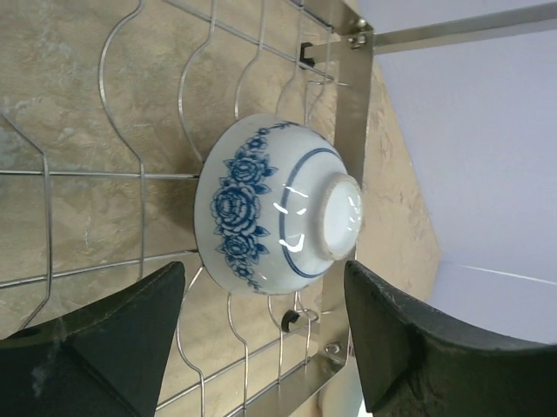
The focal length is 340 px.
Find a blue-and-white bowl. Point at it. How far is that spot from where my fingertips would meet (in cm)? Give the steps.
Where the fingertips would meet: at (264, 268), depth ≈ 14.8 cm
Blue-and-white bowl: at (277, 215), depth ≈ 16.5 cm
Ahead = object depth - fingertip depth = 16.5 - 14.8 = 1.7 cm
Right of the fingertips ≈ 0.5 cm
Down from the fingertips ≈ -2.3 cm
Straight-line distance = sqrt(ahead^2 + right^2 + down^2) = sqrt(1.7^2 + 0.5^2 + (-2.3)^2) = 2.9 cm
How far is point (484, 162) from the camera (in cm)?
54.2
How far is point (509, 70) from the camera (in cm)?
39.7
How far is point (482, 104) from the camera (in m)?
0.451
